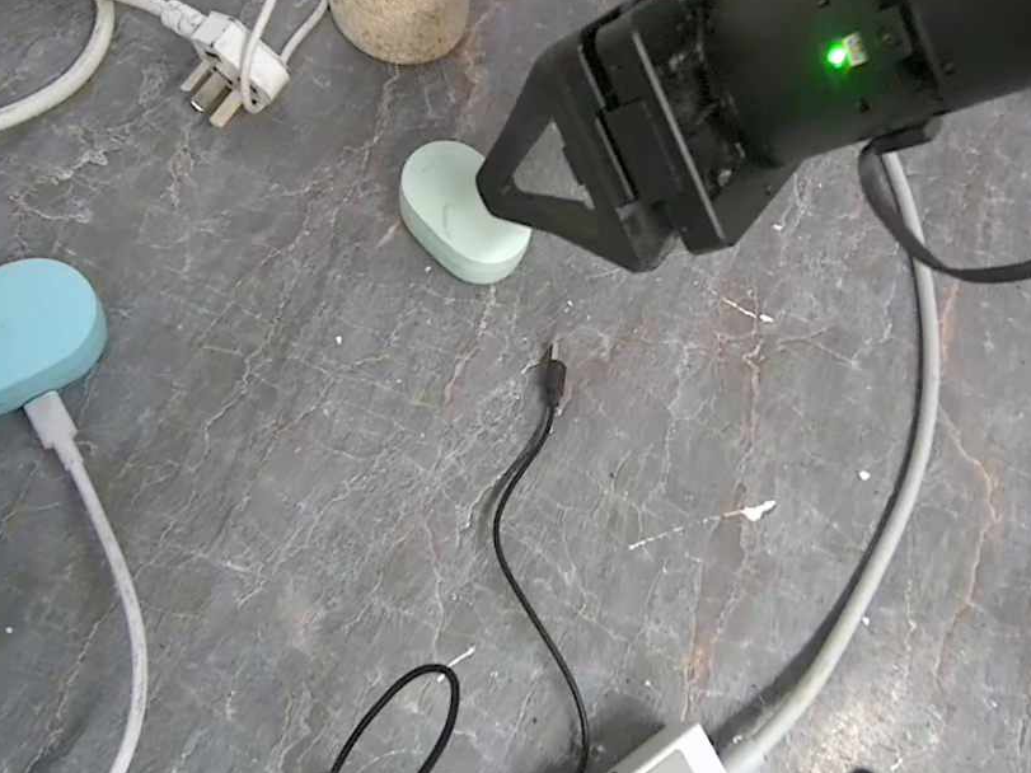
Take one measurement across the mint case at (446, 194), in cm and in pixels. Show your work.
Actual size ≈ 6.6 cm
Endpoints: (418, 149), (500, 279)
Apparent size = √((500 − 418)² + (279 − 149)²) = 154 px
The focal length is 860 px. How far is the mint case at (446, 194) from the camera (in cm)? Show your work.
Distance = focal length × actual size ÷ apparent size = 860 × 6.6 ÷ 154 = 36.9 cm
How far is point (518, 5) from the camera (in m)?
0.429
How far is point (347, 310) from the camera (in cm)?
34.3
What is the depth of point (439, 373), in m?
0.343
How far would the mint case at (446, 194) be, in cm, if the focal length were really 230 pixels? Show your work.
Distance = focal length × actual size ÷ apparent size = 230 × 6.6 ÷ 154 = 9.9 cm
